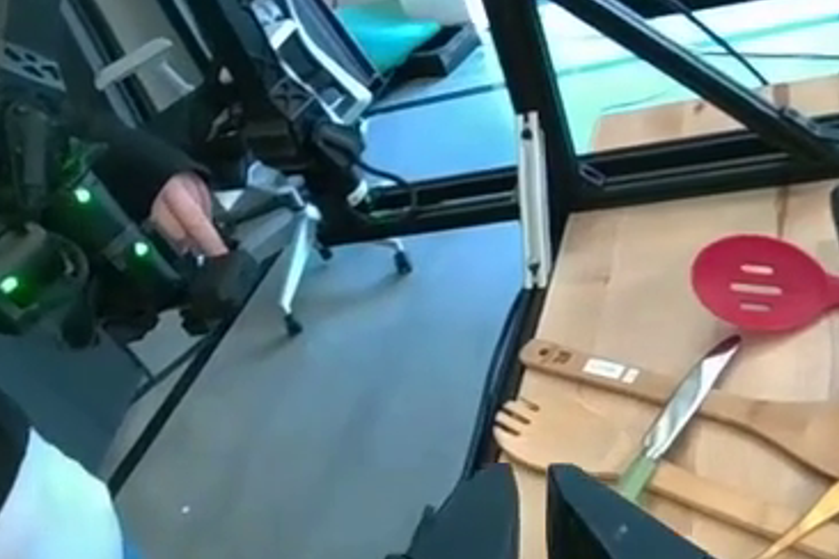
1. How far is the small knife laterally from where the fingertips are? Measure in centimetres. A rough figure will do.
About 15 cm right, I think.
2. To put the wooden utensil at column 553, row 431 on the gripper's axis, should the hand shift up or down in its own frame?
Move down.
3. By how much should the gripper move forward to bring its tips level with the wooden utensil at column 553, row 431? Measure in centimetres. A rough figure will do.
About 37 cm, forward only.
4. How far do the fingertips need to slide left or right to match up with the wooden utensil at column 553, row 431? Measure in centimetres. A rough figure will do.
5 cm right, approximately.
